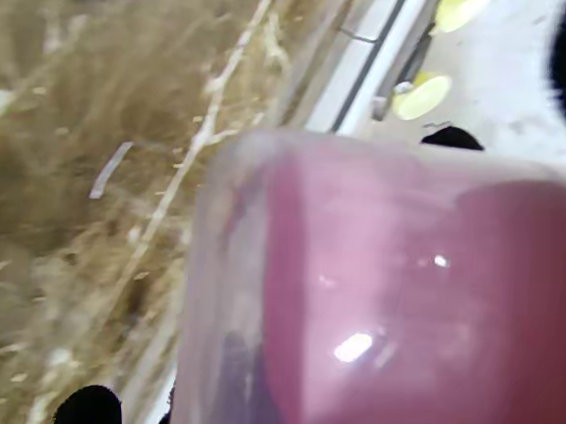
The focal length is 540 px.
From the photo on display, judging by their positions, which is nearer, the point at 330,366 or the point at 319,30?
the point at 330,366

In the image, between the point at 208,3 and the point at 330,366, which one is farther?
the point at 208,3

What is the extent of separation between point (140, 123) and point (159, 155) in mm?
28

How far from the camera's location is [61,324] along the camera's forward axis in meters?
0.220

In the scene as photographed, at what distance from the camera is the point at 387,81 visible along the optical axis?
453 millimetres

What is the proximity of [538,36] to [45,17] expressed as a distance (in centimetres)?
40.1

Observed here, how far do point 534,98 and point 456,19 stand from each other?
100 mm

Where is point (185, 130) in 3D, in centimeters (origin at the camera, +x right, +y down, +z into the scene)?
(-4.4, -3.7, 24.8)

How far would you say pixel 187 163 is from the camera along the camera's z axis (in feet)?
0.871

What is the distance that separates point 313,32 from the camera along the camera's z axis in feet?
1.200

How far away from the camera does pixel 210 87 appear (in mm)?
253

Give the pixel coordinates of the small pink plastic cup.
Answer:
[409, 355]

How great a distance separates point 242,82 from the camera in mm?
287

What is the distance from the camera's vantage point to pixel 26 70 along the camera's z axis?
5.74 inches

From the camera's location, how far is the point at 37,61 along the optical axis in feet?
0.485

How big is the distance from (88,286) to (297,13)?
19.6 cm

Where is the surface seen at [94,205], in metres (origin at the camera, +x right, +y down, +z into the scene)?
(-0.071, -0.002, 0.204)

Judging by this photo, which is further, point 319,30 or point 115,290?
point 319,30
